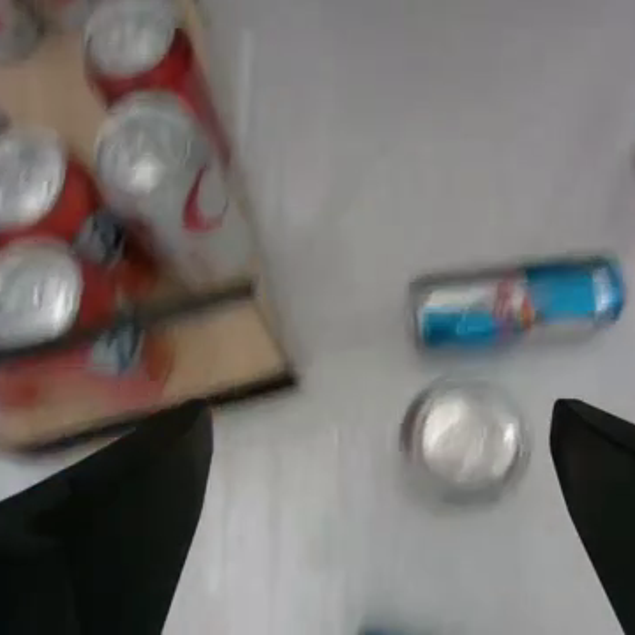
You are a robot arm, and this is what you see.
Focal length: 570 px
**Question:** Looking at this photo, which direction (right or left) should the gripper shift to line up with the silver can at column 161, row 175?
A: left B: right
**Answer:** A

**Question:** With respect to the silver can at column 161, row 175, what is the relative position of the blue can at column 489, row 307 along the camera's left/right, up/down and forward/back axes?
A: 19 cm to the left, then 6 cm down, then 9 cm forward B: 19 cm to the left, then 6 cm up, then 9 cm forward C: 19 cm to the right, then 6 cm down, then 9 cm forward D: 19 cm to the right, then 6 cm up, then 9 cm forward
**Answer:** C

